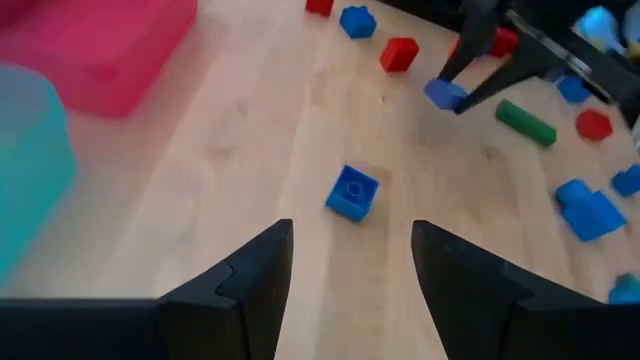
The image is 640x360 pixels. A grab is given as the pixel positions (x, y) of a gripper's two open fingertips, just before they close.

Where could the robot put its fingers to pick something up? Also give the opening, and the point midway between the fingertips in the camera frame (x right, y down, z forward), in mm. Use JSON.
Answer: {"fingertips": [[369, 47], [422, 73]], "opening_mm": 69, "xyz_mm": [85, -143, 376]}

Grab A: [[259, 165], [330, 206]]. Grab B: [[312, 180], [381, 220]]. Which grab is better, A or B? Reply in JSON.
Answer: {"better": "B", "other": "finger_hits_object"}

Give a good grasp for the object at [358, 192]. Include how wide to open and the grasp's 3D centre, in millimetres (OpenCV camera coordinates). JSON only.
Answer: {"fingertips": [[319, 182], [377, 213]], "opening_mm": 54, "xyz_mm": [21, 12, 266]}

